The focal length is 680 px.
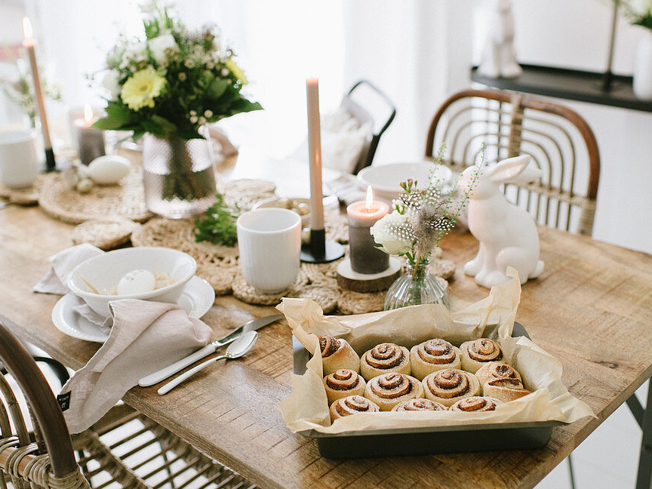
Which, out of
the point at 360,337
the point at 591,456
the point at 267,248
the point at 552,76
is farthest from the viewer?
the point at 552,76

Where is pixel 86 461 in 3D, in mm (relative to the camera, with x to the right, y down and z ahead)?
(-459, 416, 1315)

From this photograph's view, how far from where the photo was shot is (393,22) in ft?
9.01

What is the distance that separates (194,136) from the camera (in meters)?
1.36

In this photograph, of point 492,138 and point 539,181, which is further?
point 492,138

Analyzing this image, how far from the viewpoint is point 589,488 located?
5.99 feet

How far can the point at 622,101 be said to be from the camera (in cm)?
200

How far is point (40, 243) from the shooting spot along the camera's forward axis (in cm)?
139

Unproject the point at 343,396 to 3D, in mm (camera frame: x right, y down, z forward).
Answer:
(20, 175, 788)

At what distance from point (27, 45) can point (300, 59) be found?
1.48 m

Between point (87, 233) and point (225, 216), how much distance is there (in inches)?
10.7

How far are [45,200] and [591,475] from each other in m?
1.59

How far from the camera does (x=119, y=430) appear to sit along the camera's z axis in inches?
85.7

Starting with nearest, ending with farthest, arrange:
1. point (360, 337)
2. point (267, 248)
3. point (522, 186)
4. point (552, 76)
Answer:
point (360, 337), point (267, 248), point (522, 186), point (552, 76)

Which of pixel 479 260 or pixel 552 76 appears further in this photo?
pixel 552 76

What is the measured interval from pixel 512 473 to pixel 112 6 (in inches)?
117

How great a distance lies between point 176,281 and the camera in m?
1.06

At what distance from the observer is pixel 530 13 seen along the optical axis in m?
2.47

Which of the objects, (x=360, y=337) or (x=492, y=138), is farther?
(x=492, y=138)

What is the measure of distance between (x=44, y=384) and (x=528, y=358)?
55cm

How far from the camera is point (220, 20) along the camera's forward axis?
3164 mm

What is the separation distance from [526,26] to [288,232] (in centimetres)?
180

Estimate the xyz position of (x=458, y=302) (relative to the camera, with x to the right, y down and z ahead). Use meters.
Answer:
(0.21, 0.09, 1.10)
